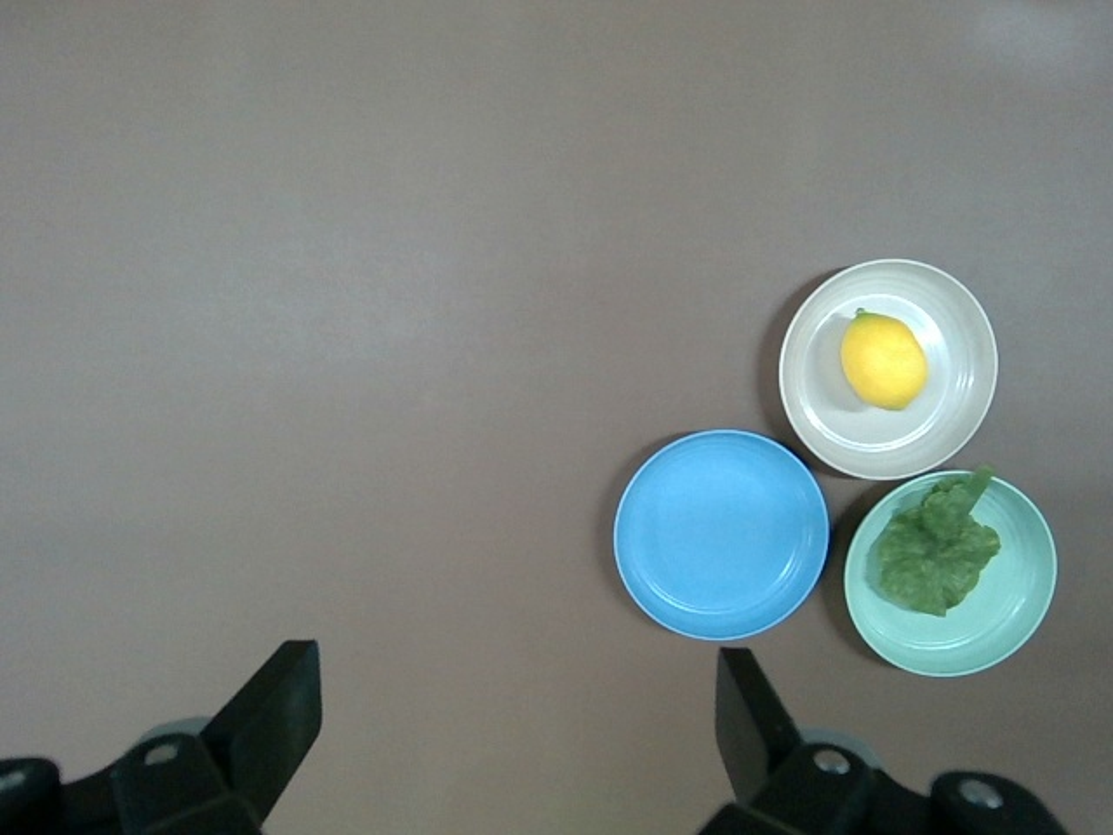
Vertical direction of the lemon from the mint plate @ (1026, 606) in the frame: up
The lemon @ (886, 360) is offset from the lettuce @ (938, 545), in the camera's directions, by 7.8 cm to the left, 16.7 cm up and 5.8 cm back.
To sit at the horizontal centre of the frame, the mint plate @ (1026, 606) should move left.
